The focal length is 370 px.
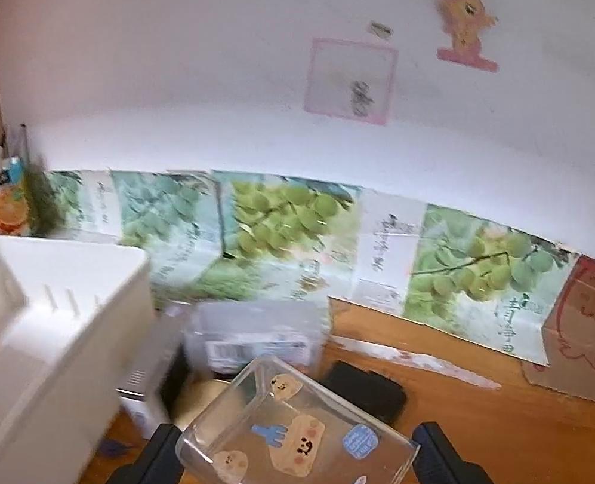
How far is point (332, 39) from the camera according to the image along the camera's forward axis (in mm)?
285

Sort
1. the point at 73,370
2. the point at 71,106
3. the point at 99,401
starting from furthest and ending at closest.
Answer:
the point at 71,106 > the point at 99,401 > the point at 73,370

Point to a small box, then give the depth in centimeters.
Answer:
(151, 379), 20.0 centimeters

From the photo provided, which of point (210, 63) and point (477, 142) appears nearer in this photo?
point (477, 142)

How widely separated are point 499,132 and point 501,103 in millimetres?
26

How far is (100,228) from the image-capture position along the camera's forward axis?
0.481 m

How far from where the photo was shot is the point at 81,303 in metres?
0.313

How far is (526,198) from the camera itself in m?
0.281

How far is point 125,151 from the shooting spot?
404 mm

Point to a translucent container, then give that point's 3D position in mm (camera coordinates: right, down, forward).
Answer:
[255,336], at (-28, 62, 237)

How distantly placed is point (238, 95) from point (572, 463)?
433 millimetres

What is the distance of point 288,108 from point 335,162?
0.219ft

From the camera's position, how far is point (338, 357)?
0.291 m

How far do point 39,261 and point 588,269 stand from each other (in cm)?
53.8

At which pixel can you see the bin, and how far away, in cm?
(14,339), 29.2 cm

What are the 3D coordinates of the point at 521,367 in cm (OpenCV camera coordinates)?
(20.8, 10.4, 28.1)

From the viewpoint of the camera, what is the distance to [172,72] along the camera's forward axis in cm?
34.3

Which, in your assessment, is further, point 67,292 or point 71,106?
point 71,106

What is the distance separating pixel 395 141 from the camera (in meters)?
0.308

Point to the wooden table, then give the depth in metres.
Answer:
[533,463], 0.195 metres

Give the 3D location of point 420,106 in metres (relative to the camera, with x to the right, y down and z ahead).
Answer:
(0.101, -0.119, 0.286)
